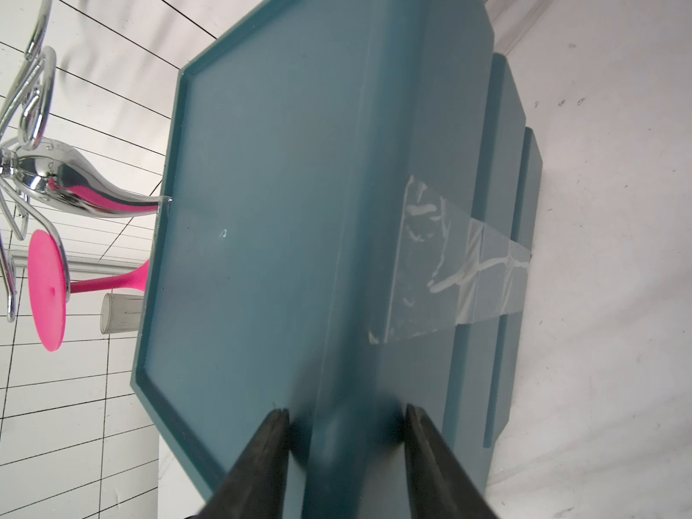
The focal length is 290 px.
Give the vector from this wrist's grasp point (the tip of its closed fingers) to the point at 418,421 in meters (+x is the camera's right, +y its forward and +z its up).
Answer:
(0.020, -0.011, 0.007)

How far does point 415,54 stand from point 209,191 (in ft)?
0.409

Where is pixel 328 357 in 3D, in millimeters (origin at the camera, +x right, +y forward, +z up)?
(-5, 81, -25)

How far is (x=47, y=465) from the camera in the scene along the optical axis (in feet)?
2.109

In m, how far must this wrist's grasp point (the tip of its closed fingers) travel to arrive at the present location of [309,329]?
0.032

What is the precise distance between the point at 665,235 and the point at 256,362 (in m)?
0.274

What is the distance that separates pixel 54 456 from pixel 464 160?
0.994m

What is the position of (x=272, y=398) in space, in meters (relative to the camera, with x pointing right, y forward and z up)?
(-0.027, 0.107, -0.048)

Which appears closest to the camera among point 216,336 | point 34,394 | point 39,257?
point 216,336

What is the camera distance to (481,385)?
161 mm

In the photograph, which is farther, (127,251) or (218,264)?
(127,251)

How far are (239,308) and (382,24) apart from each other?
11.2 cm

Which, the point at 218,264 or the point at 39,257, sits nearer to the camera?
the point at 218,264

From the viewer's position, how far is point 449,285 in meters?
0.113

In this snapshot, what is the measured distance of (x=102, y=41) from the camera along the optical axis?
11.58 inches

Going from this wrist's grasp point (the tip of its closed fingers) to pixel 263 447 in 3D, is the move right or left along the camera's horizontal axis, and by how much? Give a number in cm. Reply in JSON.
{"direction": "left", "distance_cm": 2.2}

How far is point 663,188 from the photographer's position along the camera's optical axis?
20.2cm

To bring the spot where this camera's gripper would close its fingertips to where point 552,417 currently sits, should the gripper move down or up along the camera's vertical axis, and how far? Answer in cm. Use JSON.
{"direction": "down", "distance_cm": 6.5}

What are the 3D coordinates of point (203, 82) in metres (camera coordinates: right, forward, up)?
(-0.091, 0.185, 0.105)

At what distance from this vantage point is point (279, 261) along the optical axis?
11.4 cm

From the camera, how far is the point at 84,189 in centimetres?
26.2

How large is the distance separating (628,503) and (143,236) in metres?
0.853

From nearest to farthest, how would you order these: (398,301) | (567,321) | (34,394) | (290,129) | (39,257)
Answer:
1. (398,301)
2. (290,129)
3. (39,257)
4. (567,321)
5. (34,394)

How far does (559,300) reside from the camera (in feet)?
0.764

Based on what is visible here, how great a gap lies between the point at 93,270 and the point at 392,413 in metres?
0.976

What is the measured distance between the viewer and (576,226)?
0.231 meters

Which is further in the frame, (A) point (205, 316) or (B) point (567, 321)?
(B) point (567, 321)
